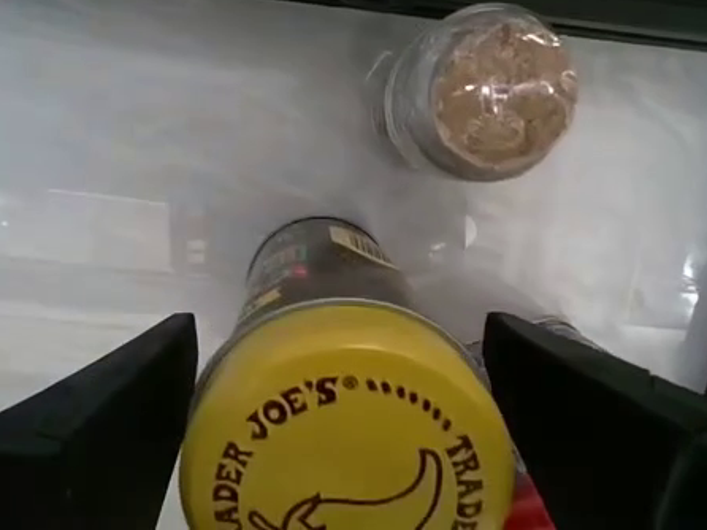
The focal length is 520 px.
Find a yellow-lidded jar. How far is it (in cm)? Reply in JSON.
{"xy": [340, 424], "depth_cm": 7.2}
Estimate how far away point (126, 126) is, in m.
0.17
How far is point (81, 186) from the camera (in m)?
0.18
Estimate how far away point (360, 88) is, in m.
0.17
